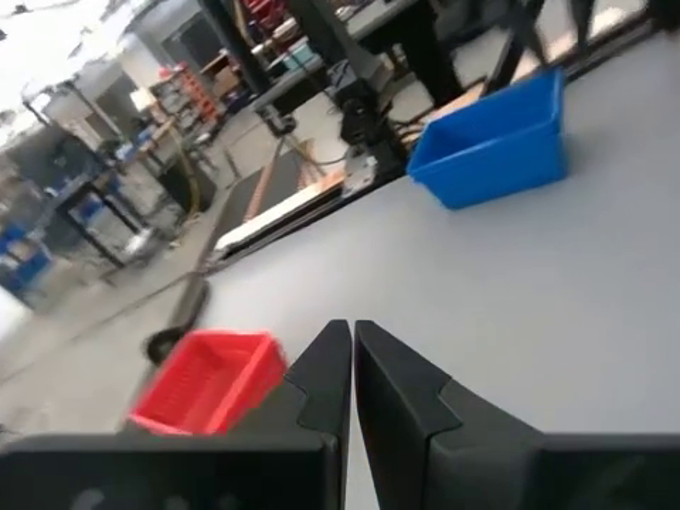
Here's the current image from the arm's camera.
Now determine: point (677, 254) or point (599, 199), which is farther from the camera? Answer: point (599, 199)
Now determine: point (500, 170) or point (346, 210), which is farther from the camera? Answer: point (346, 210)
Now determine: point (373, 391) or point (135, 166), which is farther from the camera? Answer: point (135, 166)
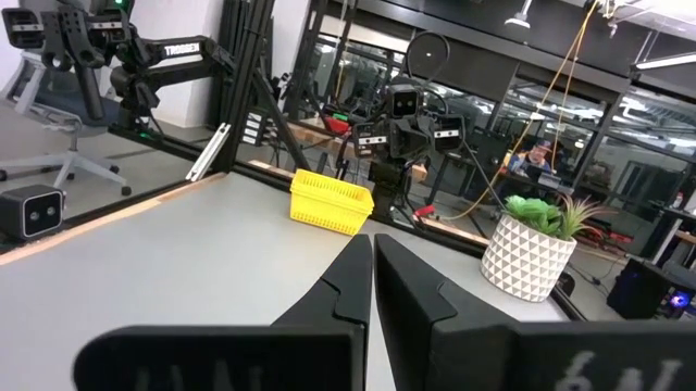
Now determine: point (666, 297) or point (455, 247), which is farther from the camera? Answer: point (666, 297)
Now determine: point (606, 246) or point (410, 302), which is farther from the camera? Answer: point (606, 246)
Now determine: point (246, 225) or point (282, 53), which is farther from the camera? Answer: point (282, 53)
